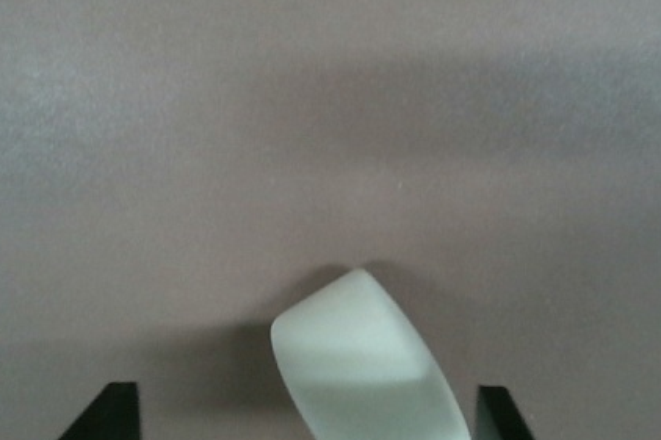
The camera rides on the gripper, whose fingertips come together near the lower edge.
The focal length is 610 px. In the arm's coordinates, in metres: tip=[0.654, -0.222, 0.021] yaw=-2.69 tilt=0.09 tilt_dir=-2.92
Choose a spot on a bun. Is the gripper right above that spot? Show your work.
Bun: pixel (367, 389)
Going straight down, the gripper lands at: (306, 424)
Gap right in the picture ≈ 0.015 m
Gap up in the picture ≈ 0.014 m
Picture right, in the arm's axes = (cos(yaw), sin(yaw)) = (cos(-2.69), sin(-2.69)) = (-0.900, -0.436)
Picture up, in the arm's axes = (-sin(yaw), cos(yaw)) = (0.436, -0.900)
Move = gap right × picture right + gap up × picture up = 0.015 × (-0.900, -0.436) + 0.014 × (0.436, -0.900) = (-0.007, -0.019) m
Goal = tip + move = (0.654, -0.222) + (-0.007, -0.019) = (0.647, -0.241) m
Distance to move = √((-0.007)² + (-0.019)²) = 0.02025 m
Lined up (within 0.02 m)? 0.02025 ≥ 0.02, so no
